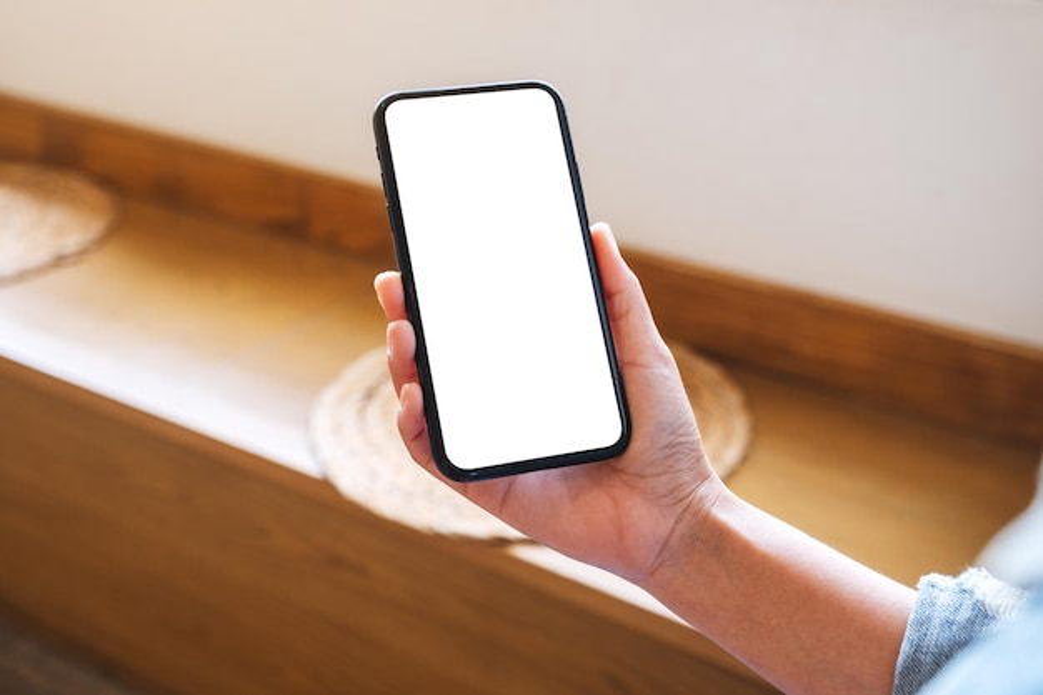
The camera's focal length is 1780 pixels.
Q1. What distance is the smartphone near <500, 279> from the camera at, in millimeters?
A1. ~656 mm.

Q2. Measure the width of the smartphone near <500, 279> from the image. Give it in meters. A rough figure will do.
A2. ~0.07 m.

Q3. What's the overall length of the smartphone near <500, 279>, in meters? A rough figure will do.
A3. ~0.14 m.

